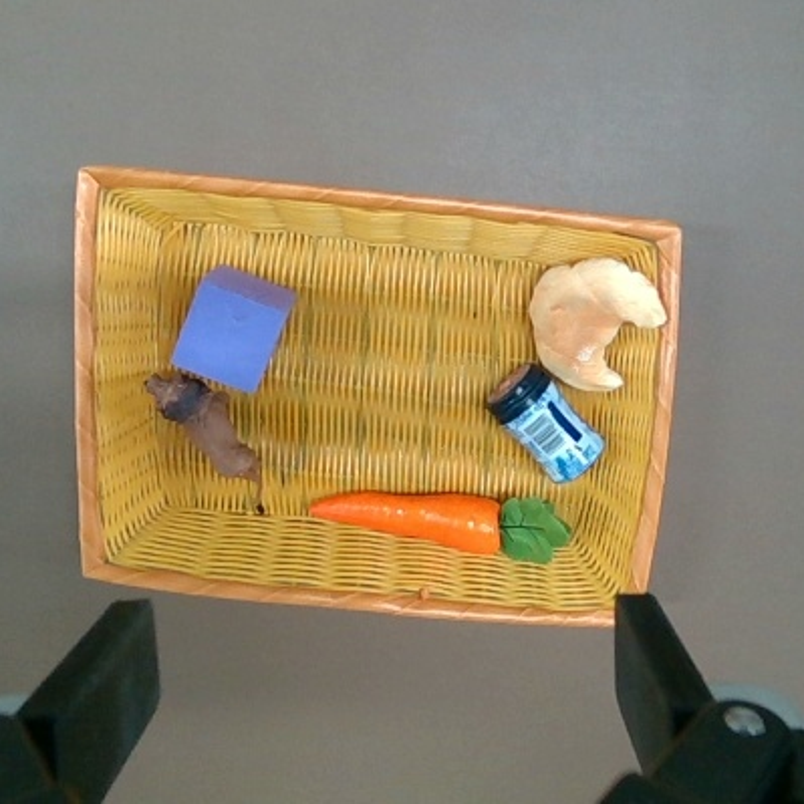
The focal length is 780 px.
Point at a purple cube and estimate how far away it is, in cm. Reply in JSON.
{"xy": [236, 319], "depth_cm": 50.8}
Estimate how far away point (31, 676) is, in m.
0.61
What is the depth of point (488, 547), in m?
0.56
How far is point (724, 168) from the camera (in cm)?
56.2
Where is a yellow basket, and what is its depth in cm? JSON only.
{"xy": [410, 321], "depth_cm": 57.2}
